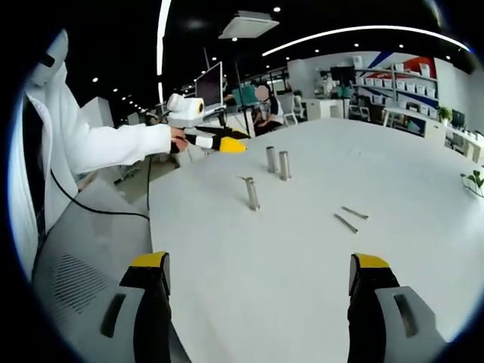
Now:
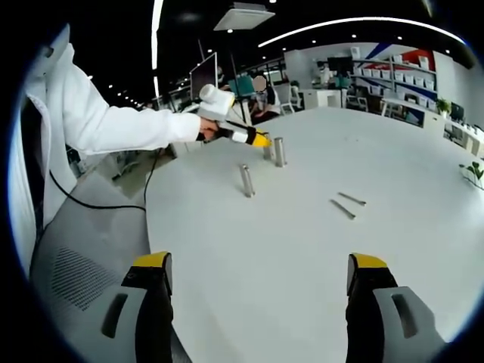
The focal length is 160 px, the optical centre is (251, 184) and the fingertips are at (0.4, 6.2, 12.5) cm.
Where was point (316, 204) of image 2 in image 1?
[320, 218]
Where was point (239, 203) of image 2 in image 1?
[243, 215]
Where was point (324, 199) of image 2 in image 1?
[328, 213]
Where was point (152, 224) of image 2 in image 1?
[155, 233]
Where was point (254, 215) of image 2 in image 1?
[258, 227]
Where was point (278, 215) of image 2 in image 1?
[283, 229]
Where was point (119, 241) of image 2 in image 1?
[121, 248]
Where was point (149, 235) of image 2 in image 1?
[152, 244]
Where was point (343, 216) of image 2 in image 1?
[346, 230]
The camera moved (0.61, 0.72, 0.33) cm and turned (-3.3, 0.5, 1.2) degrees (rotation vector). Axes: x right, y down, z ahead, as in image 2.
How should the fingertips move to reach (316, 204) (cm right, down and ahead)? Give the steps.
Match in image 1: (320, 218)
Lens distortion: small
With the camera's turn undone = (320, 218) rotated by (3.3, -0.5, -1.2) degrees = (318, 207)
Shift in y = 207 - 204 = 3 px, too small to triangulate
Depth by eye ≈ 23.8 cm
Right of the camera ≈ 10.3 cm
Down from the camera ≈ 3.1 cm
From the fingertips = (right, down, depth) - fingertips = (10.3, 3.1, 23.8) - (0.4, 6.2, 12.5) = (9.9, -3.1, 11.3) cm
Would the fingertips close on that exact spot? no
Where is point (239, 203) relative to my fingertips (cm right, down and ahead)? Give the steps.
Match in image 1: (243, 215)
Lens distortion: small
With the camera's turn undone = (243, 215) rotated by (3.3, -0.5, -1.2) degrees = (242, 206)
Shift in x = 242 - 239 = 3 px, too small to triangulate
Depth by eye ≈ 28.1 cm
Right of the camera = (x - centre x) * depth / focal length = (239 - 251) * 28.1 / 160 = -2.1 cm
Down from the camera = (y - centre y) * depth / focal length = (203 - 184) * 28.1 / 160 = 3.3 cm
From the fingertips = (right, down, depth) - fingertips = (-2.1, 3.3, 28.1) - (0.4, 6.2, 12.5) = (-2.5, -2.9, 15.6) cm
Would the fingertips close on that exact spot? no
